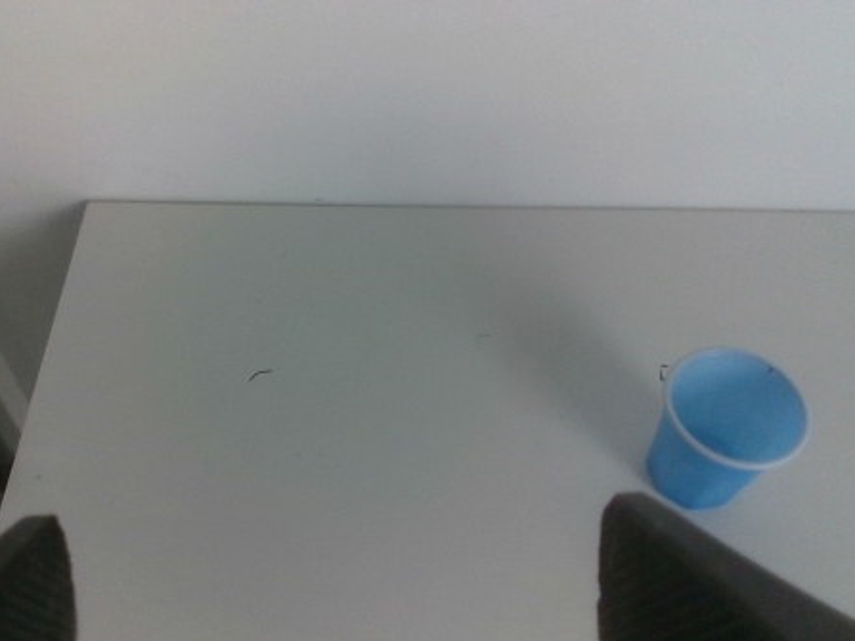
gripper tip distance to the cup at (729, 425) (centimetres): 42.7
